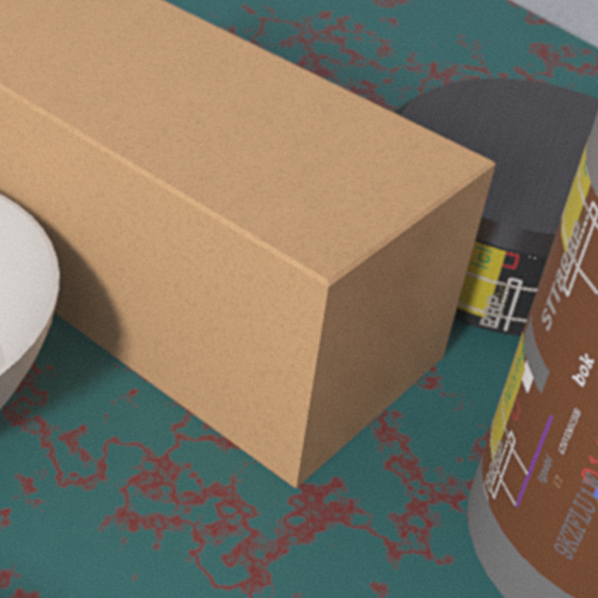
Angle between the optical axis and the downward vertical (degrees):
49
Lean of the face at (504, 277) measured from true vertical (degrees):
0
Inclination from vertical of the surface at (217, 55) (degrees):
90
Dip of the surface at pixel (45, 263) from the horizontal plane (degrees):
74
